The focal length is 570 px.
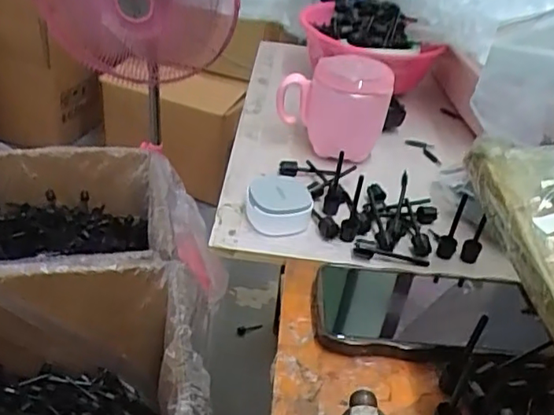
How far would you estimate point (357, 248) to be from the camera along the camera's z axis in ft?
1.569

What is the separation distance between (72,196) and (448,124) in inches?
29.25

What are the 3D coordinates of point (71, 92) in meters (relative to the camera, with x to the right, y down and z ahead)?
(-0.641, -0.359, 1.784)

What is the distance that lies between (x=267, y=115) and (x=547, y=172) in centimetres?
36.4

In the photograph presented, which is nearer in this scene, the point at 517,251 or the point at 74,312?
the point at 517,251

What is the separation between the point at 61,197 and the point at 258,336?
0.517 meters

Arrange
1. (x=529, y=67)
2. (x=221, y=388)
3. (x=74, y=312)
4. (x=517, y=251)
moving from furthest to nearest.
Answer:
(x=221, y=388) → (x=74, y=312) → (x=529, y=67) → (x=517, y=251)

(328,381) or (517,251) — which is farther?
(328,381)

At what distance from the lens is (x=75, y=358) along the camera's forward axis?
877mm

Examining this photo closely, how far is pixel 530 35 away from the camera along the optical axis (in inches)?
12.31

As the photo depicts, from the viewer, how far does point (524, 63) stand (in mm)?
345

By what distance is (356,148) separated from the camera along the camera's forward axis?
0.684 m

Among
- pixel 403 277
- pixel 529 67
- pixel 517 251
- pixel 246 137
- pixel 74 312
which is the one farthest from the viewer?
pixel 74 312

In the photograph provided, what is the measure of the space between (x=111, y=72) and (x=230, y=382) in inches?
26.74

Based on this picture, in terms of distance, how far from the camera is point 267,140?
633mm

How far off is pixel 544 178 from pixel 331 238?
0.209 meters

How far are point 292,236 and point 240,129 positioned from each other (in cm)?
18.2

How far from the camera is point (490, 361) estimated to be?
37.8 cm

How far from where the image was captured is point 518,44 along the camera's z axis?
0.311m

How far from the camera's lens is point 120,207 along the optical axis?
1.140 m

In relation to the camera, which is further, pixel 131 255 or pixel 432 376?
pixel 131 255

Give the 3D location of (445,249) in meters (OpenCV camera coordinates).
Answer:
(0.143, 0.036, 0.487)

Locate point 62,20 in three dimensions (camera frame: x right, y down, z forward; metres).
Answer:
(-0.391, -0.342, 1.045)
